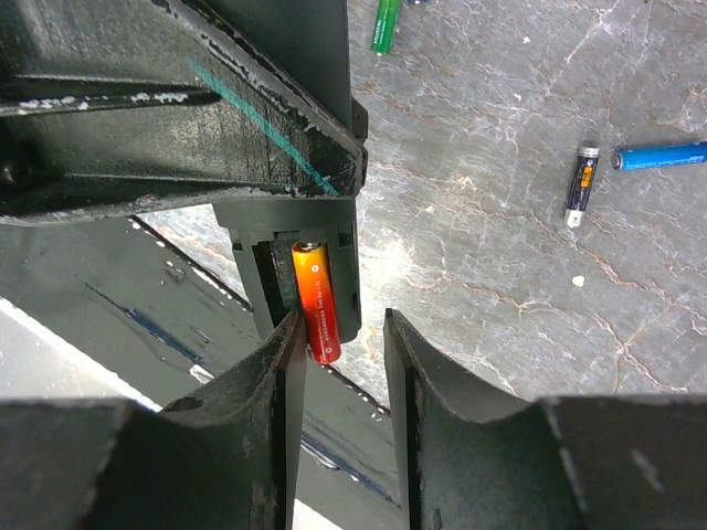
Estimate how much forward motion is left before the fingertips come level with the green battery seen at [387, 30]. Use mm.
141
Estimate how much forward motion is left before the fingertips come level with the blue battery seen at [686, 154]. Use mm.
96
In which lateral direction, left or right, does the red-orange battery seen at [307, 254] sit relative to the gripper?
left
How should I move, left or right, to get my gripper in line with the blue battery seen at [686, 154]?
right
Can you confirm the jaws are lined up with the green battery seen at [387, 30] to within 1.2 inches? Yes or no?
no
